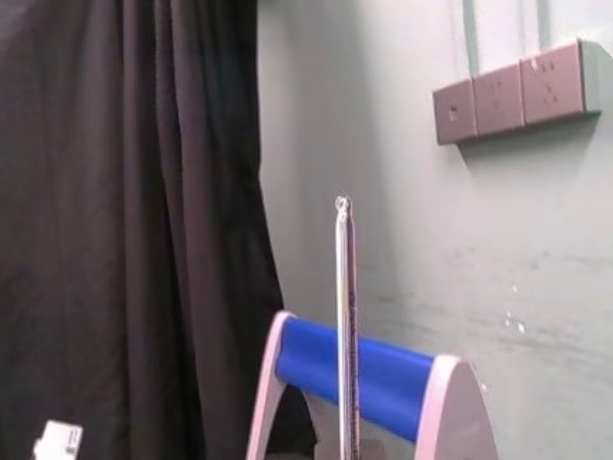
What's the range from the camera to pixel 466,442?
about 16.5 inches
Pixel 280,329 — depth?
about 25.6 inches
Using depth, how far is pixel 466,442 from pixel 157,267?
about 32.4 inches
What's the z-distance of pixel 157,267 from the camera?
about 44.2 inches
